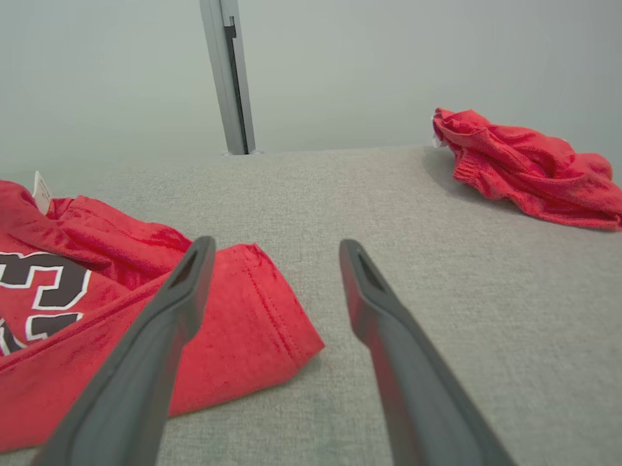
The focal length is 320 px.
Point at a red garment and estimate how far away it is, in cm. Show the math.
Position in the image: (523, 167)
Endpoints: (519, 207), (543, 135)
Size in pixels = sqrt((543 - 519)^2 + (207 - 135)^2) = 76 px
True size: about 6.2 cm
Distance = focal length * true size / size in pixels = 320 * 6.2 / 76 = 26.1 cm
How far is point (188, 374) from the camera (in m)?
0.154
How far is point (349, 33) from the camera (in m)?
0.556
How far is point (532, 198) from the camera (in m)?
0.258
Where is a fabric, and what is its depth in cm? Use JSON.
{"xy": [549, 305], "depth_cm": 19.1}
